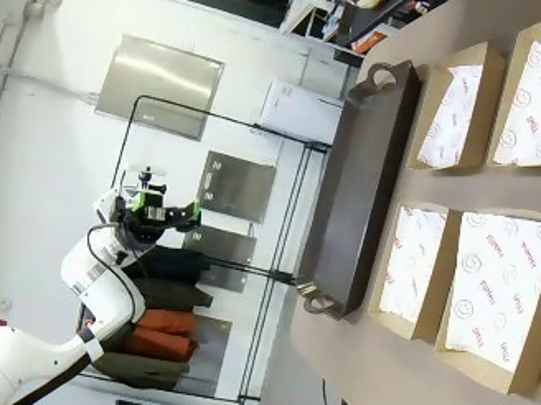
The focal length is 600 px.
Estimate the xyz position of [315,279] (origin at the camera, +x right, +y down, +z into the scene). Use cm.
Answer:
(7.9, 13.4, 104.1)

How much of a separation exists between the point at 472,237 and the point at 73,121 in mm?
3878

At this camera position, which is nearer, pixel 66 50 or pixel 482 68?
pixel 482 68

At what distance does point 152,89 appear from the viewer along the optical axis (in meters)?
4.14

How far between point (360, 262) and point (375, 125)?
0.26 meters

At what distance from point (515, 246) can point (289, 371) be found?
3541 mm

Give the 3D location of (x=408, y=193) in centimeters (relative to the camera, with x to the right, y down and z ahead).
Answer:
(17.8, -1.3, 76.5)

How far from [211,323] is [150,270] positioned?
605 mm

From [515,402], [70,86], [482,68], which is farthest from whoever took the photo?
[70,86]

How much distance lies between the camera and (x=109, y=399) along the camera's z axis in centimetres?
398.2

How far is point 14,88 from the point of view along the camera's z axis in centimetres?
393.2

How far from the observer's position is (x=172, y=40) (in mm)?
4172

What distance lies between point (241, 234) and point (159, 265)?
2.097 ft

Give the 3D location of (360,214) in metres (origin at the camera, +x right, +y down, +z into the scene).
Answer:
(0.136, 0.018, 0.904)

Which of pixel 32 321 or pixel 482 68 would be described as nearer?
pixel 482 68

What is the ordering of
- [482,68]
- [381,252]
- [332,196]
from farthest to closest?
[332,196] → [381,252] → [482,68]

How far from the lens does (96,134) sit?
4053 millimetres

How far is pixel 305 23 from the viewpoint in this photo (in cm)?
367.5

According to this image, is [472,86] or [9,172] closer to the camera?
[472,86]

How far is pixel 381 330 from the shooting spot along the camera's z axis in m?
0.73

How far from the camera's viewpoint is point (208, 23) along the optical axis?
4226 millimetres

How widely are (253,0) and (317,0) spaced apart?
1355mm

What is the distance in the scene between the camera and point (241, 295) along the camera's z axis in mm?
4225
